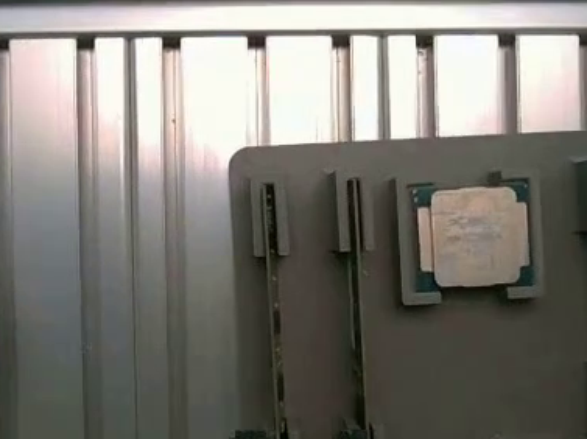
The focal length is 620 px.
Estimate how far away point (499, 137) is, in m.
0.285
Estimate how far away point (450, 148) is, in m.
0.284
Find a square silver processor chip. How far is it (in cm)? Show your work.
Location: (475, 226)
Edge pixels: (419, 238), (528, 234)
Apparent size = √((528 - 419)² + (238 - 234)²) = 109 px
True size ≈ 4.9 cm
Depth = focal length × true size / apparent size = 620 × 4.9 / 109 = 27.9 cm
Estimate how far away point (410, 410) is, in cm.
28.1
